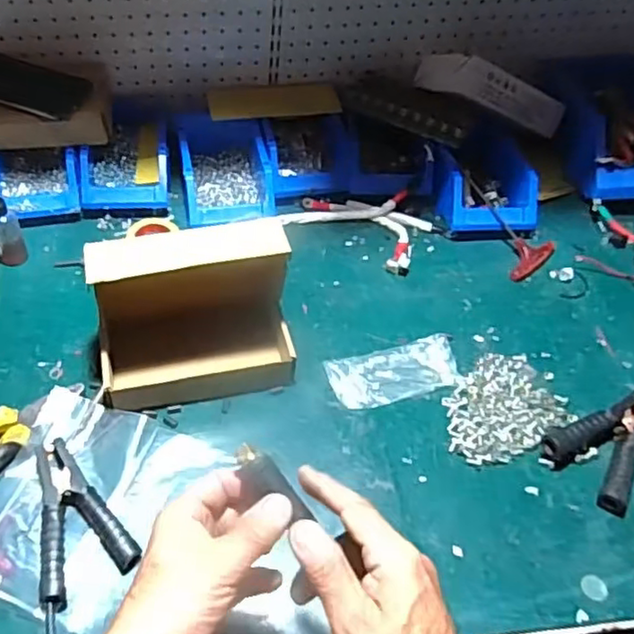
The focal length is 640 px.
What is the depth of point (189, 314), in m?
0.61
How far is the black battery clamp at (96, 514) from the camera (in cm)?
58.0
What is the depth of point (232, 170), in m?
0.83
